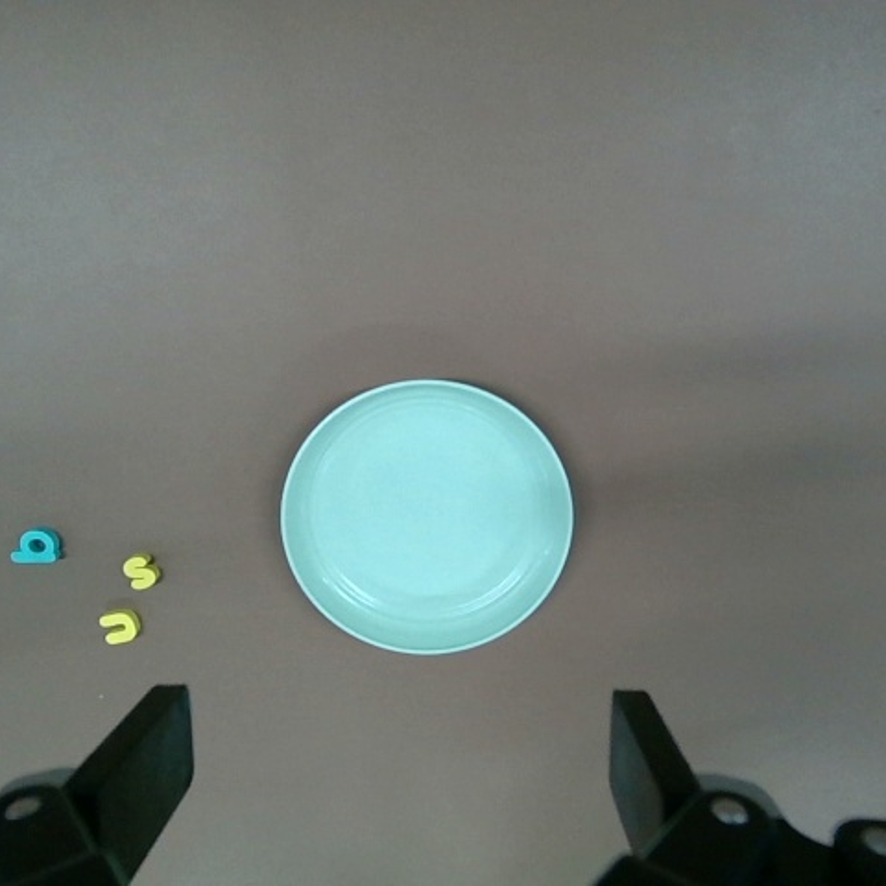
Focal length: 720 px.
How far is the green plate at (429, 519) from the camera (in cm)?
48.7
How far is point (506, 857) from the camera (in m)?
0.590
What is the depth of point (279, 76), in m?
0.434
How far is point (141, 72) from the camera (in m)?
0.432
